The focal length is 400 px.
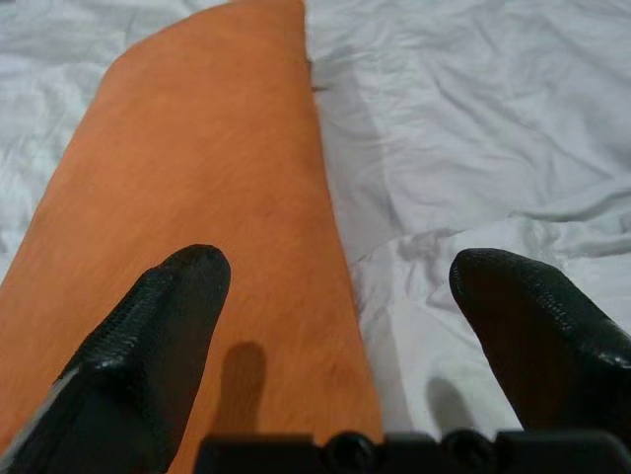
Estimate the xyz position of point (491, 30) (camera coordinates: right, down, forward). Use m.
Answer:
(0.161, -0.186, 0.363)

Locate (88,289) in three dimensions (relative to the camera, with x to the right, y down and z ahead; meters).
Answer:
(-0.096, 0.023, 0.168)

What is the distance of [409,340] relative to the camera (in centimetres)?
17.7

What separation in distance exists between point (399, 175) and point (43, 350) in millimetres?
241

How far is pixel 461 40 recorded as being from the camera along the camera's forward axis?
36.9 centimetres

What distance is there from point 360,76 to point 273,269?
0.287 meters

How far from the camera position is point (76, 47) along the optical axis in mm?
620

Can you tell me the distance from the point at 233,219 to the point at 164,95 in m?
0.133

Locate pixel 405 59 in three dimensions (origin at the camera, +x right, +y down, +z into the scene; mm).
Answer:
(87, -167, 382)

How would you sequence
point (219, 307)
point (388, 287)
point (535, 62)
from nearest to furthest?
point (219, 307)
point (388, 287)
point (535, 62)

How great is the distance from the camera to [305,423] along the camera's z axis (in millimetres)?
132

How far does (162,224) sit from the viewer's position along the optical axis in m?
0.182

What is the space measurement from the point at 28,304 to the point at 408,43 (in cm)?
37.9

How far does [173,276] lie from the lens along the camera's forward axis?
0.078 m

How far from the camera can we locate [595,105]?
10.80 inches

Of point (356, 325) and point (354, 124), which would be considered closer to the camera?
point (356, 325)

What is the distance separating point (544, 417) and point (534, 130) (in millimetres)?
263

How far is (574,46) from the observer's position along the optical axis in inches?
12.40

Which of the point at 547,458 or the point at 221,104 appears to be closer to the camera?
the point at 547,458

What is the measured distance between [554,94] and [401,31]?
18.0cm

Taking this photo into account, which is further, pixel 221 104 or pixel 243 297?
pixel 221 104

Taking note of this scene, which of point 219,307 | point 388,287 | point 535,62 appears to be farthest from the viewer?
point 535,62

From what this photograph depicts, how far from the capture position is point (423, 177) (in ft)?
0.960
